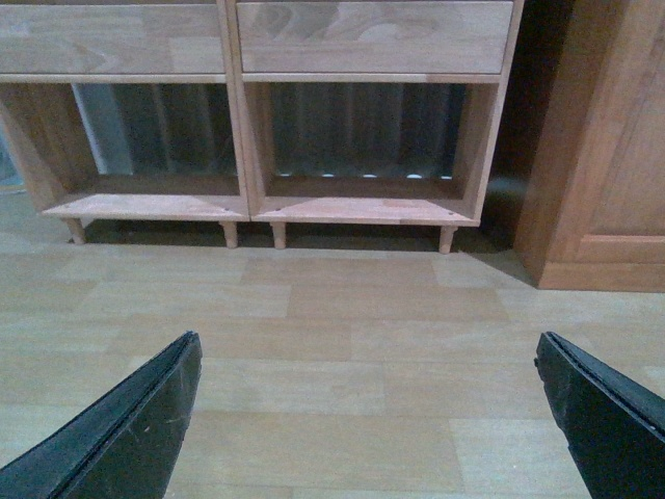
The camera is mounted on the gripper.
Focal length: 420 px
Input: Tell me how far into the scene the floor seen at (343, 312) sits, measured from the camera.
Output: Approximately 93.5 centimeters.
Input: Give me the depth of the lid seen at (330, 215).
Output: Lid not visible.
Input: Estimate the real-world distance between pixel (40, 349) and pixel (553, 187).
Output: Approximately 115.2 centimeters.
